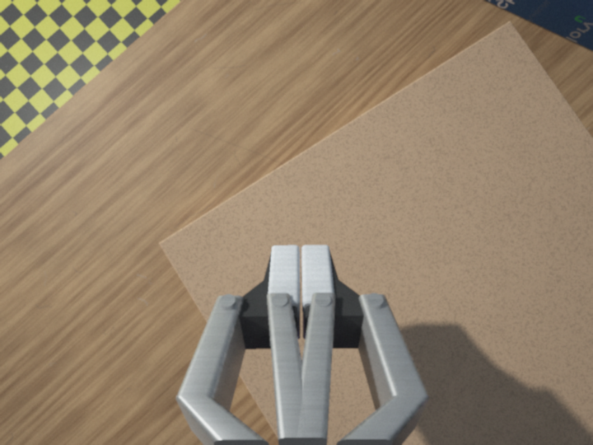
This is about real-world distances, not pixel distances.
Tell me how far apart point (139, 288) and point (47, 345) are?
5.8cm

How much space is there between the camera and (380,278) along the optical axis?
0.555 feet

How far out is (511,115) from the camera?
173 mm

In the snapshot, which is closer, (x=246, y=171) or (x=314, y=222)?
(x=314, y=222)

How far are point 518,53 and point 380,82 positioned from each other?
0.068 metres

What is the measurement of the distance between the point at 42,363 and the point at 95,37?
96.4 cm

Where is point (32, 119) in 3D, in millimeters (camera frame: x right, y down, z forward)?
(-662, -257, 879)

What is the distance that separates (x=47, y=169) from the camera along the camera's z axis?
196 millimetres

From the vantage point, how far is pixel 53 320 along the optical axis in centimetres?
19.1

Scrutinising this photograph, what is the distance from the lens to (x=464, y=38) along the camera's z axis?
0.199 meters

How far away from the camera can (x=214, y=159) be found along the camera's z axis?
0.196 metres

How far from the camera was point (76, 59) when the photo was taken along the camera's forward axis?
2.912ft

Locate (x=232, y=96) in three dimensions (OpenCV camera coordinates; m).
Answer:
(-0.036, -0.071, 0.198)

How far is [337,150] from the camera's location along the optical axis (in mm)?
173

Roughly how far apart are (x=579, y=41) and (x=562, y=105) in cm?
5.5

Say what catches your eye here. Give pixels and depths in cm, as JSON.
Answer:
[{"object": "box", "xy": [442, 245], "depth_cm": 17.0}]

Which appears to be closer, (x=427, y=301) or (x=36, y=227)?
(x=427, y=301)
